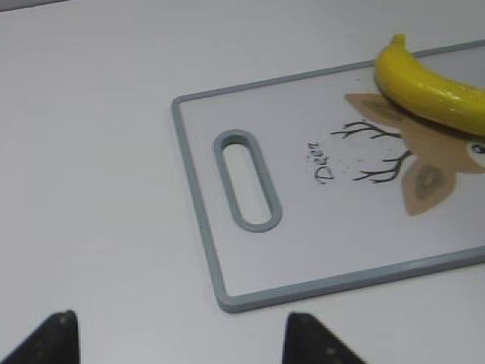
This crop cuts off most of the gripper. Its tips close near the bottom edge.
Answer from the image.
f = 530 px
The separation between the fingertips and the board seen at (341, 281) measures 29.1cm.
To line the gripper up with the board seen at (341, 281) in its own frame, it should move 11.9cm to the right and 11.0cm down.
